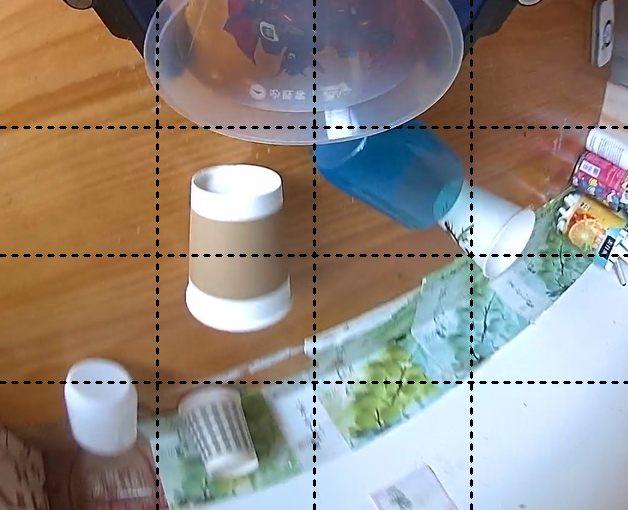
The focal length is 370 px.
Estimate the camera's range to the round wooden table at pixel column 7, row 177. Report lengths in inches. Judging by eye, the round wooden table at pixel column 7, row 177 is 6.3 inches from the camera.
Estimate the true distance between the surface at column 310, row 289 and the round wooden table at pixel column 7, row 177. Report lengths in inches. The Euclidean distance from the surface at column 310, row 289 to the round wooden table at pixel column 7, row 177 measures 10.1 inches.
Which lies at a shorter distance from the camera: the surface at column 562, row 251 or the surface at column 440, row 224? In the depth comparison of the surface at column 562, row 251 and the surface at column 440, row 224, the closer one is the surface at column 440, row 224.
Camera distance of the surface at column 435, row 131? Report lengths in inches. Measured from the camera, the surface at column 435, row 131 is 11.5 inches away.
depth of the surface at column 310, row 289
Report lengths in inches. Looking through the camera, the surface at column 310, row 289 is about 13.3 inches away.
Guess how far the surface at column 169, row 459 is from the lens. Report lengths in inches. Seen from the camera, the surface at column 169, row 459 lies at a depth of 14.5 inches.
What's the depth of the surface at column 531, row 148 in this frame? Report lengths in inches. From the lens, the surface at column 531, row 148 is about 15.3 inches away.
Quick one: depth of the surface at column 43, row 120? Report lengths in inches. Seen from the camera, the surface at column 43, row 120 lies at a depth of 6.0 inches.
